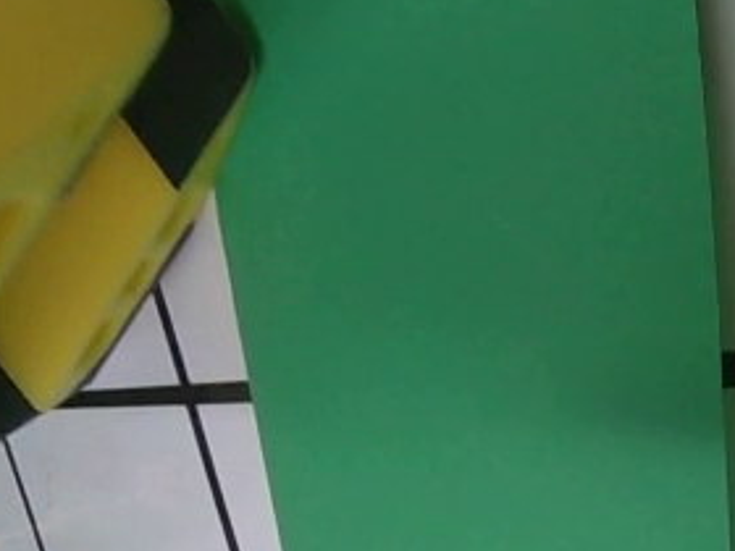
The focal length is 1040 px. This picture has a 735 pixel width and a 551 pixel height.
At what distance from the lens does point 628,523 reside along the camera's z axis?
121 mm

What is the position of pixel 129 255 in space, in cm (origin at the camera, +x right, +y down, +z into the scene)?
(-3.3, -0.2, 15.9)

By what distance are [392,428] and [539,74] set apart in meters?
0.058

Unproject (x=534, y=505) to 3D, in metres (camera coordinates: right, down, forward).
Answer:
(0.022, 0.030, 0.133)

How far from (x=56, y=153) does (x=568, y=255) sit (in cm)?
5.5

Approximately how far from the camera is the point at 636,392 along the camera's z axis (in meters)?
0.116

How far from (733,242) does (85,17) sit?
2.54 inches

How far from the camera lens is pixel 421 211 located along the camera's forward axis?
0.138 metres

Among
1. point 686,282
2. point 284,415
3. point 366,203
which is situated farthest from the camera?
point 284,415

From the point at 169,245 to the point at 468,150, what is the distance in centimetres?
6.1

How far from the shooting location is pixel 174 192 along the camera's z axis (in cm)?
15.7

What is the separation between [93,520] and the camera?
0.819 ft

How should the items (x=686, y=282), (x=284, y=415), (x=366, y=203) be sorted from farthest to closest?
(x=284, y=415) → (x=366, y=203) → (x=686, y=282)

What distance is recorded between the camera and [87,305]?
16.0 cm

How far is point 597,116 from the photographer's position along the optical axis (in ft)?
0.370

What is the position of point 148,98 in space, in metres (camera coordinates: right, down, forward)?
(-0.029, -0.024, 0.155)

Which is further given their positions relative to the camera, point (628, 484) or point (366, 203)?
point (366, 203)

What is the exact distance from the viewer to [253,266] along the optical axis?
170 mm

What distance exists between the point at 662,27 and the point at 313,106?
0.059m

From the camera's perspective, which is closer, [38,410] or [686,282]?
[686,282]

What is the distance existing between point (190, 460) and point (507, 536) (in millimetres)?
85

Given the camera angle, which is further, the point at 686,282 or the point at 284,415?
the point at 284,415

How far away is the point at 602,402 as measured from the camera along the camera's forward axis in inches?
4.72
